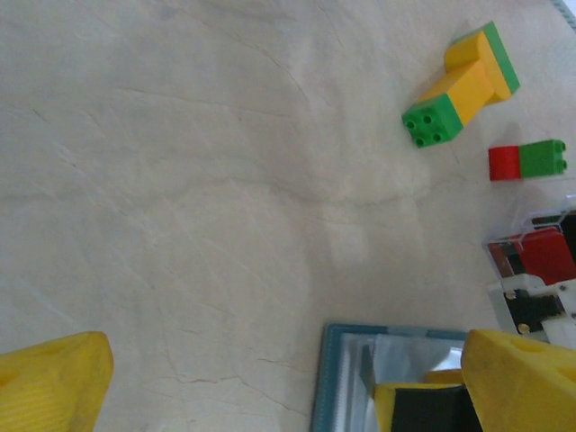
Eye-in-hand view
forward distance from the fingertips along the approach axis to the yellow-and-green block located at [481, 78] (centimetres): 23.9
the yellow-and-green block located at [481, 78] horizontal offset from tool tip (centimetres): 16.2 right
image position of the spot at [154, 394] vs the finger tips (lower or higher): lower
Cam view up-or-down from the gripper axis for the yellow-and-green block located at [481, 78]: up
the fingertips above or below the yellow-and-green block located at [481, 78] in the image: below
